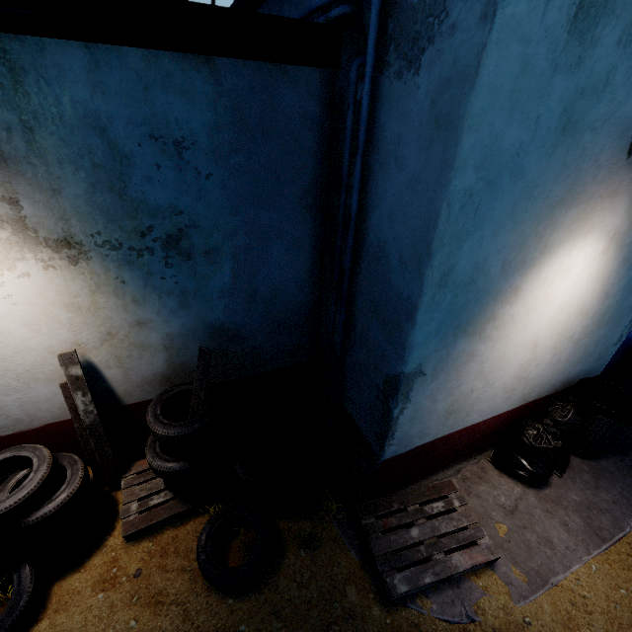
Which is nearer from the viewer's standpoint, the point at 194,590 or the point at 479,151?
the point at 479,151

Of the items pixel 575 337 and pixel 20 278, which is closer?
pixel 20 278

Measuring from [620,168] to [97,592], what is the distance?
546 cm

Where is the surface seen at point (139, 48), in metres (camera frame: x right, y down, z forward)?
(-1.20, -1.82, 2.15)

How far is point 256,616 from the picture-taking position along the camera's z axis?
8.89 ft

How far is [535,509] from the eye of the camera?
360cm

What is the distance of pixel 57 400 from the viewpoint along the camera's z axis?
10.5 feet

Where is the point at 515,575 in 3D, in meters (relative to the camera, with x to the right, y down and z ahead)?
(1.94, 2.51, 3.06)

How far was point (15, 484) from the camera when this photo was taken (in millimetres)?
2854

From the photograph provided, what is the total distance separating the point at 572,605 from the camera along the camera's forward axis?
2.89 m

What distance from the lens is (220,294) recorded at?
3.31 m

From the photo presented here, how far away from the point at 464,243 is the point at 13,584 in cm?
474

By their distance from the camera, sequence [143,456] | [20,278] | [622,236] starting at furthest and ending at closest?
[143,456] > [622,236] > [20,278]

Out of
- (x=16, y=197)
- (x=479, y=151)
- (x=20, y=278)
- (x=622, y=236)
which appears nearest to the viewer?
(x=479, y=151)

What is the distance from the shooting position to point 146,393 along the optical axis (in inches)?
140

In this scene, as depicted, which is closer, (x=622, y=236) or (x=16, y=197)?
(x=16, y=197)

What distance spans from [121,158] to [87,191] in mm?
368

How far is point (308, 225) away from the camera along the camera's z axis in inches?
130

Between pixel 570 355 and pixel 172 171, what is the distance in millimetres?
4572

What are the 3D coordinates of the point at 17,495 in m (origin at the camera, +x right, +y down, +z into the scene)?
(-2.42, 1.45, 2.56)

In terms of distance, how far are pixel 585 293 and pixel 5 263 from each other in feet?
16.6

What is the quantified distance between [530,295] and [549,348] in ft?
3.51

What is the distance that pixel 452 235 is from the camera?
1.97 m
